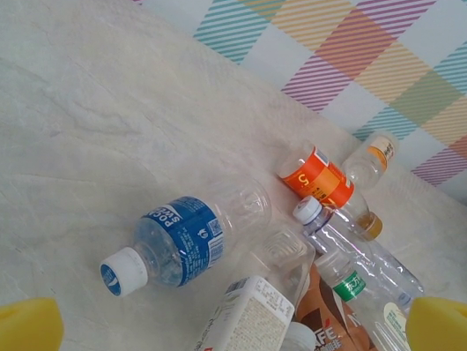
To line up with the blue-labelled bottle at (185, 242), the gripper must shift left.
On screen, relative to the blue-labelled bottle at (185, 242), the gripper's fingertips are lower.
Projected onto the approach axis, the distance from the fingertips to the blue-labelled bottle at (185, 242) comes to 14 cm.
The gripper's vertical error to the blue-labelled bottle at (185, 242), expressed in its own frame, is 8 cm down.
